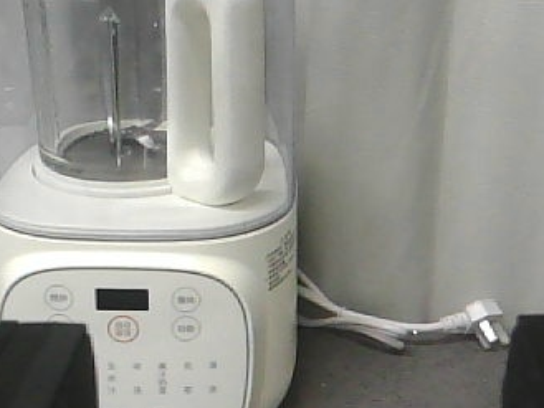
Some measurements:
- Of point (321, 207) and point (253, 5), is the latter farther from the camera? Yes or no?
- No.
- Depth estimate for point (348, 4), please.
- 60.8 cm.
- Estimate the camera's range to point (420, 379).
- 63.4 cm.
- Work out how far point (321, 207) is from point (348, 4).
- 16.6 cm.
- I want to know how far point (324, 283) is from the camera.
- 69.7 cm.
